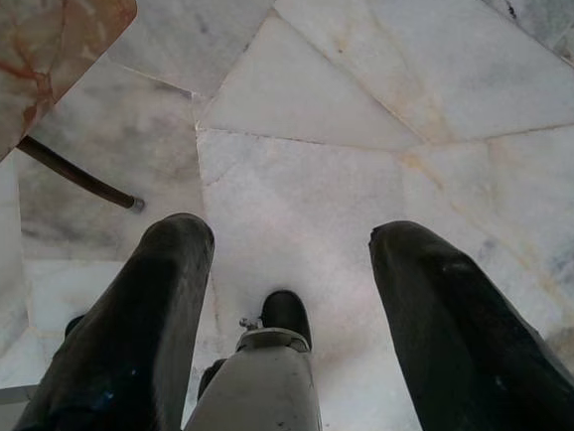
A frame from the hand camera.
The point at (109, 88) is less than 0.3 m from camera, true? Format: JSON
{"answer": false}

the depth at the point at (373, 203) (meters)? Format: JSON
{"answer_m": 0.648}

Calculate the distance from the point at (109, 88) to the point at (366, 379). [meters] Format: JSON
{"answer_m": 0.636}

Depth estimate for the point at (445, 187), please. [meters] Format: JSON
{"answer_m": 0.647}

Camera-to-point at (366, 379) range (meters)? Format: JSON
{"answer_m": 0.631}

